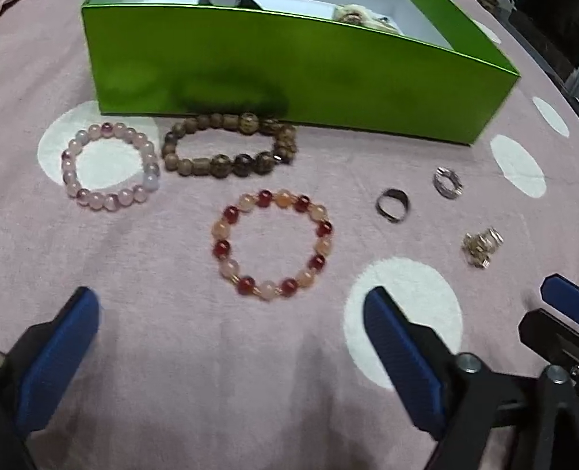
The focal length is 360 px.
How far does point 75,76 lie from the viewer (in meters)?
0.19

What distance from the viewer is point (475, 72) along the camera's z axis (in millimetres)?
186

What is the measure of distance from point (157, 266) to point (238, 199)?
53 mm

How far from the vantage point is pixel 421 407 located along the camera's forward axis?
0.251ft

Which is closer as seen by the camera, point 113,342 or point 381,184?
point 113,342

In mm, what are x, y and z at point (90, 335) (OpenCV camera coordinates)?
(-62, 34, 97)

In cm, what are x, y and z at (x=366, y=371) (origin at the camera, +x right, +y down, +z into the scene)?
(3.6, 6.2, 15.1)

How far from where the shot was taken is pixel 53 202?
14.7 cm

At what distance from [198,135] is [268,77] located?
0.170 ft

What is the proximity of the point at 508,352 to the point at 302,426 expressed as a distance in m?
0.13

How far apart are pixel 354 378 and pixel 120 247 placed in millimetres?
121

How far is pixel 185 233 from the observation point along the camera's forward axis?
16.0 centimetres

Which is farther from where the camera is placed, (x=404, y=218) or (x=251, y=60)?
(x=404, y=218)

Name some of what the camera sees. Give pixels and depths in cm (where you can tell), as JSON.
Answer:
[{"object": "gold brooch", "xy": [481, 245], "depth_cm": 19.2}, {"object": "dark ring", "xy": [392, 206]}, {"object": "cream watch", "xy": [361, 15], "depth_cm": 24.3}, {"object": "silver ring", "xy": [448, 182]}, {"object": "pink bead bracelet", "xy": [110, 173]}, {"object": "brown bead bracelet", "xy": [228, 146]}]

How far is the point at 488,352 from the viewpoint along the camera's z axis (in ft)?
0.56

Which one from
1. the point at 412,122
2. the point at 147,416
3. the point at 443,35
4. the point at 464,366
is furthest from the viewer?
the point at 443,35

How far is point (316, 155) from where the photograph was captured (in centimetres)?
20.5

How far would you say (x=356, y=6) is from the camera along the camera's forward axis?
0.24 metres
